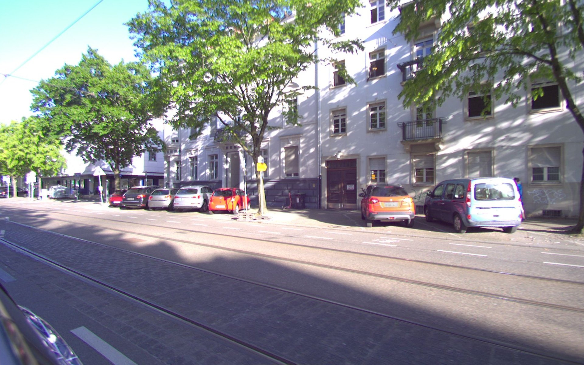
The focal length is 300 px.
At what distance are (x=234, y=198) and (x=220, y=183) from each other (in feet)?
27.7

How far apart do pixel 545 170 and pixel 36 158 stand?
50872 mm

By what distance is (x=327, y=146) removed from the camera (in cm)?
1957

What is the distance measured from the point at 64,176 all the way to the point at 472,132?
5540 centimetres

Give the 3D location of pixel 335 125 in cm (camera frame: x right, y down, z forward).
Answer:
(304, -347, 1944)

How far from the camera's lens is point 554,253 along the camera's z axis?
7442 mm

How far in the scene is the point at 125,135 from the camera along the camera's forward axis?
23.2 metres

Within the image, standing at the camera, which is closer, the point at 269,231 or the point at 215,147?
the point at 269,231

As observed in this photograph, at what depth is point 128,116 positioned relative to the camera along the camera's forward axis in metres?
21.9

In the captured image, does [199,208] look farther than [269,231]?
Yes

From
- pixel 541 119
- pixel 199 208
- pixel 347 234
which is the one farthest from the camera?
pixel 199 208

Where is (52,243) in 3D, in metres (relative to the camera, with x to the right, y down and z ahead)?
(-6.56, 1.69, 8.49)

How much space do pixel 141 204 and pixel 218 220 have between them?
28.5 ft

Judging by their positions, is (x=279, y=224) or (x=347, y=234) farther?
(x=279, y=224)

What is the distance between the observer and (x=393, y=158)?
16916 millimetres

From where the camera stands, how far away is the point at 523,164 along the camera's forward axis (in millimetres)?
13482

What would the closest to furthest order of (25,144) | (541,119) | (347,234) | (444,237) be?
(444,237) < (347,234) < (541,119) < (25,144)

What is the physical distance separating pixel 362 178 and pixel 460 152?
5217 mm

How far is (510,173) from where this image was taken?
13.7 m

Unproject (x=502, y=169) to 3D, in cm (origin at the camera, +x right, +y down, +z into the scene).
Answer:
(990, -52, 1396)

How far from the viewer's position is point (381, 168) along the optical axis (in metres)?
17.5

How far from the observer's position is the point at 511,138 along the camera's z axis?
45.1 feet

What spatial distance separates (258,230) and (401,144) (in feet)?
31.5
